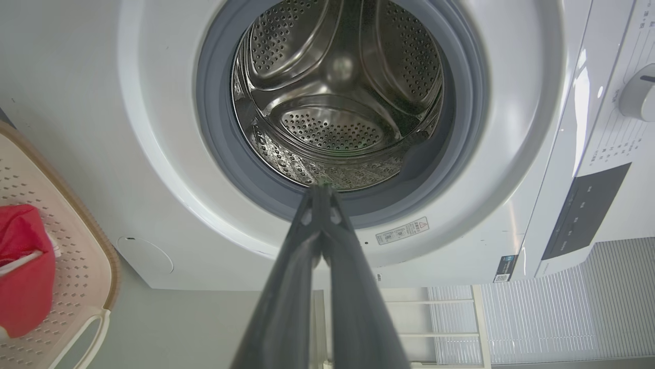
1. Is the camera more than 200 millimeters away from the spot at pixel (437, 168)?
yes
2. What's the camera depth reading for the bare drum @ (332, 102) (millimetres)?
691 millimeters
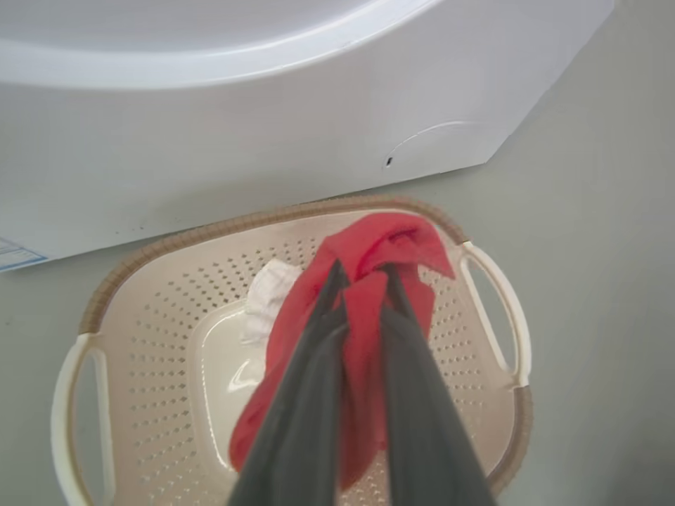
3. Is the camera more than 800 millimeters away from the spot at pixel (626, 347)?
no
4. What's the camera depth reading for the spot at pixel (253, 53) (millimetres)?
227 millimeters
